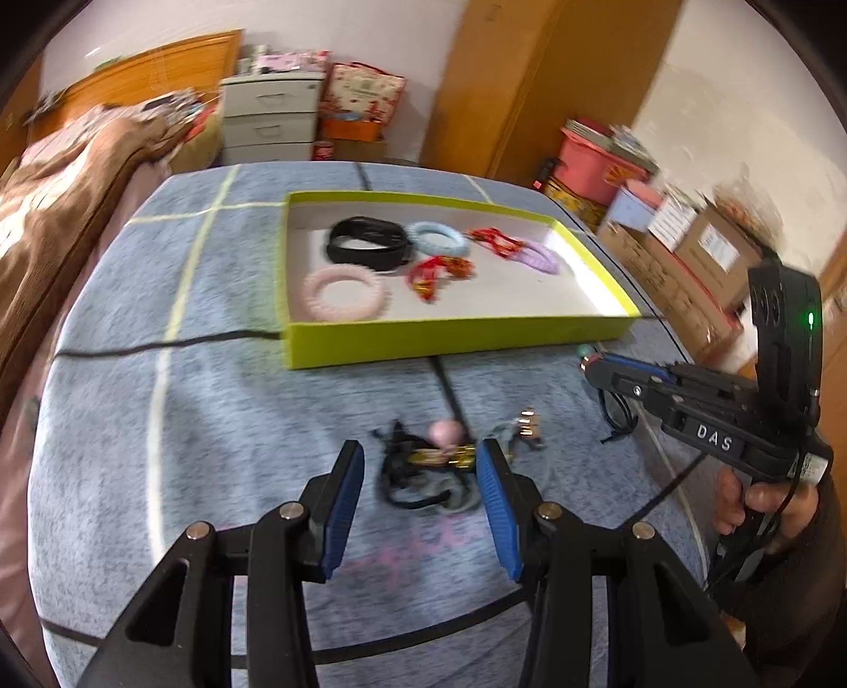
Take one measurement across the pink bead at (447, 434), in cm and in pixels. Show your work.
Physical size ≈ 1.7 cm
Opposite edges: (428, 434), (463, 434)
Apparent size = 463 - 428 = 35 px
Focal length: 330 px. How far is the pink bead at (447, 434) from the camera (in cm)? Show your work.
Distance = focal length · physical size / apparent size = 330 · 1.7 / 35 = 16.0 cm
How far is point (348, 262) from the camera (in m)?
0.213
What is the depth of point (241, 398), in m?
0.142
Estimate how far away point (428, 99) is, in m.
1.332
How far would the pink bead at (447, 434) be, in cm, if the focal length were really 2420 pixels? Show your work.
Distance = focal length · physical size / apparent size = 2420 · 1.7 / 35 = 117.5 cm
